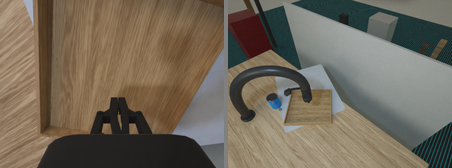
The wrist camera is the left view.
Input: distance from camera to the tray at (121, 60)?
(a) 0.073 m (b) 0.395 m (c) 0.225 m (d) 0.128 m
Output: (c)
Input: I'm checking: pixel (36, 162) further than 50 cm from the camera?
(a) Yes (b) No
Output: (b)
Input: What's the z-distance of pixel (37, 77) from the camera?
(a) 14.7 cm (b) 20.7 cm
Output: (b)
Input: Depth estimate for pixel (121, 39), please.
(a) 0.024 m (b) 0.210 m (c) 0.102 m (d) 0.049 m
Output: (b)
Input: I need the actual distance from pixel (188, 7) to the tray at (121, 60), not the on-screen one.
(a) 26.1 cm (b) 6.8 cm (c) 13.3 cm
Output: (c)
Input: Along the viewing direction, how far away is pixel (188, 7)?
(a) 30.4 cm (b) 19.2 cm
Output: (b)
